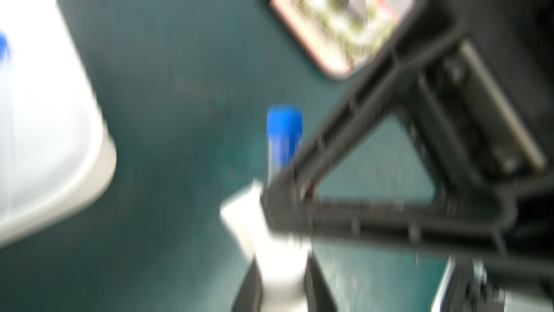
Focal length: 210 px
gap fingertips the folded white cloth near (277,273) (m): 0.014
